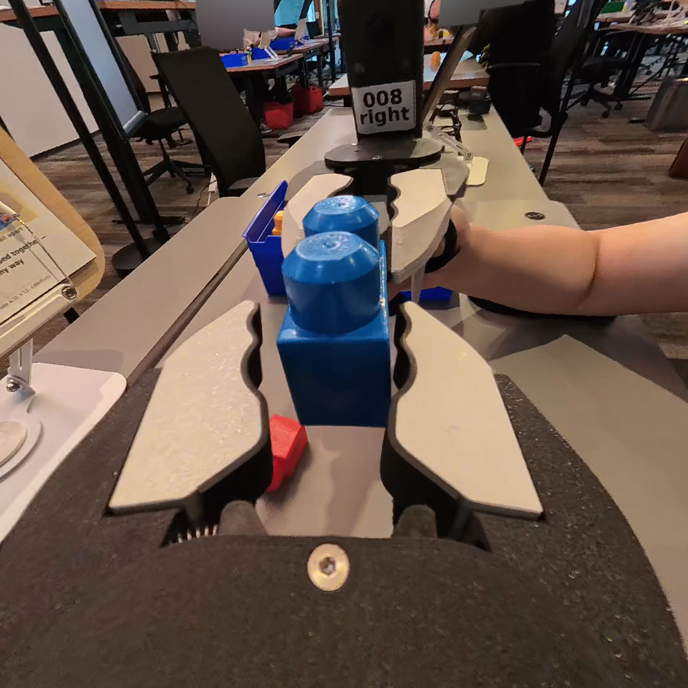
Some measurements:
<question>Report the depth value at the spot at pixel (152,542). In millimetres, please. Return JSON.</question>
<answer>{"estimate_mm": 56}</answer>
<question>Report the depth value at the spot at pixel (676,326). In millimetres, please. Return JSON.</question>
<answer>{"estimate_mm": 1426}</answer>
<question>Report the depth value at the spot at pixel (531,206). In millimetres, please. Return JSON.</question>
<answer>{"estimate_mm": 682}</answer>
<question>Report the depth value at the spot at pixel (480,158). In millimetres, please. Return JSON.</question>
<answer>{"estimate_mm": 979}</answer>
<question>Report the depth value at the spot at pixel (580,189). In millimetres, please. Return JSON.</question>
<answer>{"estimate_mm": 2377}</answer>
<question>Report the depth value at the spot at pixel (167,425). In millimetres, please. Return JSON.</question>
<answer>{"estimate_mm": 75}</answer>
